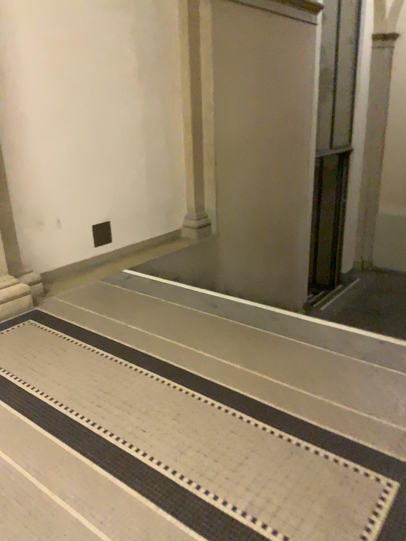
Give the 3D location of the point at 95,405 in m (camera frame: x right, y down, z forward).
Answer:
(-0.51, 0.67, 2.12)

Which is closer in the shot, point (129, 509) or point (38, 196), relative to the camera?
point (129, 509)

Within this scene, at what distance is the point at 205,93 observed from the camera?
455 centimetres

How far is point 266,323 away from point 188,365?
697 mm

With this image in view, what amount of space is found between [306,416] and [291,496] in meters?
0.47

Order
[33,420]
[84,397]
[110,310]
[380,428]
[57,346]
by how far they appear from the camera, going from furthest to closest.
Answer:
1. [110,310]
2. [57,346]
3. [84,397]
4. [33,420]
5. [380,428]

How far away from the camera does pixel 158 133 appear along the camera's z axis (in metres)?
4.45

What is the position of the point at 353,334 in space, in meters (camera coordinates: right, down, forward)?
(0.91, 0.42, 2.68)

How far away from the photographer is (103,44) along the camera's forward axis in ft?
12.3

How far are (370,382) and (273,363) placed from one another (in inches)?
19.6

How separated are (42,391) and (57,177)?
77.2 inches

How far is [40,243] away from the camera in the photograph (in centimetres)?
360

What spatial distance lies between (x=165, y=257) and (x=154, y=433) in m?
2.69

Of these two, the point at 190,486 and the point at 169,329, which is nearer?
the point at 190,486

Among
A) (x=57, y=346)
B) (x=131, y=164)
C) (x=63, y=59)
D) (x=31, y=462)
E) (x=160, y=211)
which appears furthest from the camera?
(x=160, y=211)

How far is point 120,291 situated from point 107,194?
1084mm

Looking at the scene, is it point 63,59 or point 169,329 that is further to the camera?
point 63,59

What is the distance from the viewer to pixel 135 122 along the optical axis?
4.18 meters

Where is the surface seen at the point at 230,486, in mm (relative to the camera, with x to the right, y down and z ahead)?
(104, 809, 1630)

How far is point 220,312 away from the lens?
10.0 ft

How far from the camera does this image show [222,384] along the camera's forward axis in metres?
2.24

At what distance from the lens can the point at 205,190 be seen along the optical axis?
486 cm

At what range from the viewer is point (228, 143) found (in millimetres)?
4895
